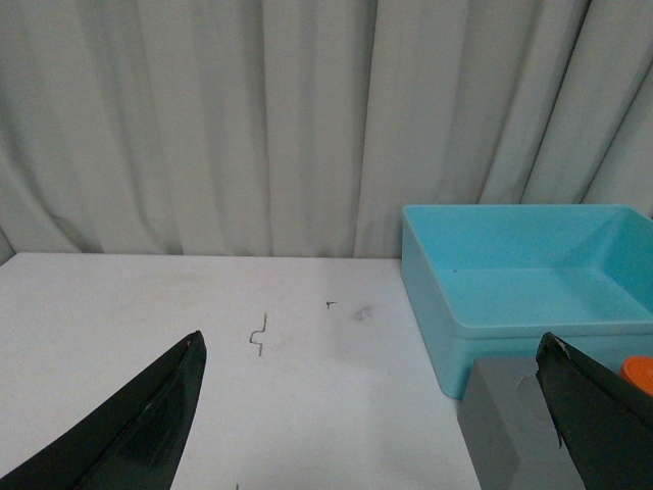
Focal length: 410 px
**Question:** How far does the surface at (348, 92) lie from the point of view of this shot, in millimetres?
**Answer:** 473 millimetres

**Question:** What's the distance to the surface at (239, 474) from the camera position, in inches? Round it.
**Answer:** 13 inches

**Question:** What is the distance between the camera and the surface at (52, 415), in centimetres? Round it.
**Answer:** 39 centimetres

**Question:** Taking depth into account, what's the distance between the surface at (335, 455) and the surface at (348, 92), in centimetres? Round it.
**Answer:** 38 centimetres

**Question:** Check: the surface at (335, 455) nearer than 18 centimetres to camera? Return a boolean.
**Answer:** False

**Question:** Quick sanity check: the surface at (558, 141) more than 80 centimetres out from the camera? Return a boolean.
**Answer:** False

